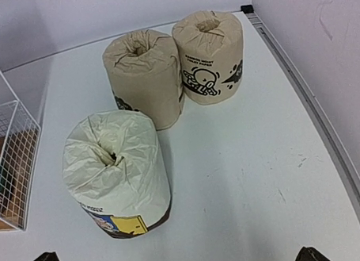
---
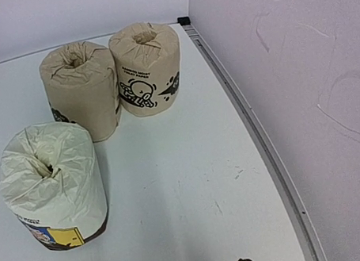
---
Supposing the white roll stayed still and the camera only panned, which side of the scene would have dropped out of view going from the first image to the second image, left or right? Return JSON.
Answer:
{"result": "left"}
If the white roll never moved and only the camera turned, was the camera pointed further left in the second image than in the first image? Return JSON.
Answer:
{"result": "no"}
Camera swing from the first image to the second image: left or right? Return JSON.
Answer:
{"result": "right"}
